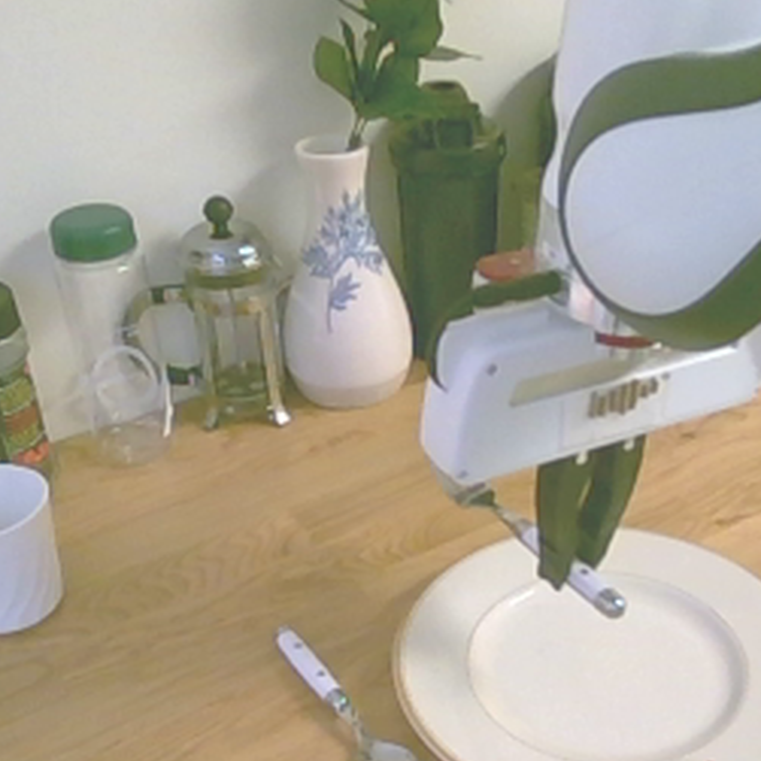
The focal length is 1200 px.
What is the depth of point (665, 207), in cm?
38.1
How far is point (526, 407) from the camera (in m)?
0.561
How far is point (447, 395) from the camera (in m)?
0.548
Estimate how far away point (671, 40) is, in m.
0.463
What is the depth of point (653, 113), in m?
0.379
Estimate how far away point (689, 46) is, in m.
0.464
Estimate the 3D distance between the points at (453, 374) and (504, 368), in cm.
2.4
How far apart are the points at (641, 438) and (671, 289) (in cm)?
23.6
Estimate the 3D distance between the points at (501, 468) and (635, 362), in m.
0.084
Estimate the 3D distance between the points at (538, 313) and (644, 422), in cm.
9.4
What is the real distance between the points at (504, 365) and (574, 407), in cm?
5.5
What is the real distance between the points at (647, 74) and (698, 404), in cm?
25.9
